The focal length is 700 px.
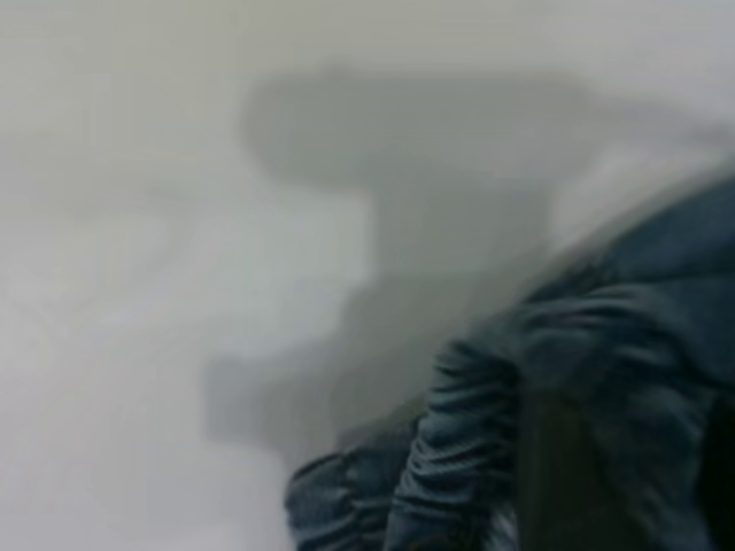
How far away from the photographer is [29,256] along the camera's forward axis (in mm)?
190

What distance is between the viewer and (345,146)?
19.0 cm

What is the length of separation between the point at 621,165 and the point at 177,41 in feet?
0.403

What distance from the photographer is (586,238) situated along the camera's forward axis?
0.192 metres

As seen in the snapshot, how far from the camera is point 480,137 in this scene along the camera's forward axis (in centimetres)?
19.0

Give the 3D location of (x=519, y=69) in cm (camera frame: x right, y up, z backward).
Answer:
(3.9, 5.8, -19.0)

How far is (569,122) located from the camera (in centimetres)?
19.1

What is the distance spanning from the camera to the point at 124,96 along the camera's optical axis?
0.187 meters

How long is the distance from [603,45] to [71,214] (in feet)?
0.489

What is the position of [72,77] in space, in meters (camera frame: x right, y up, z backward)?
(-0.079, 0.054, -0.187)

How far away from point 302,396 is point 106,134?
88 millimetres

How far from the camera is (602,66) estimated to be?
19.0 centimetres

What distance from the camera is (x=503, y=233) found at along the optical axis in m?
0.192

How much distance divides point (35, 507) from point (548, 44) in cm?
18.8

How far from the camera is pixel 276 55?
188 millimetres

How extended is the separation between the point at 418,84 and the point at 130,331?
0.336 ft

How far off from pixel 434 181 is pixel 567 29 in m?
0.053

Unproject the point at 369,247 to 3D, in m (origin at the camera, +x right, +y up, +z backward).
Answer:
(-0.001, 0.010, -0.192)
